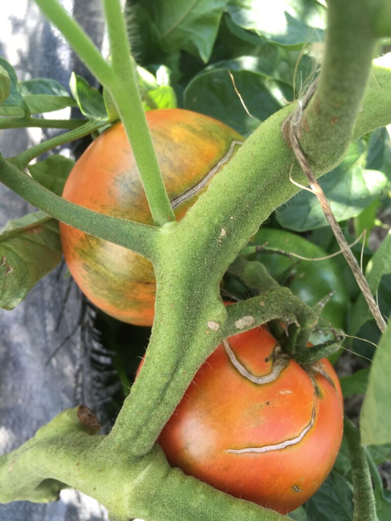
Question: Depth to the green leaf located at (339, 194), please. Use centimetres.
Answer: 42.8

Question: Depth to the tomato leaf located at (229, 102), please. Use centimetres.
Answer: 43.3

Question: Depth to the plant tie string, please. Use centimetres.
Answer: 25.7

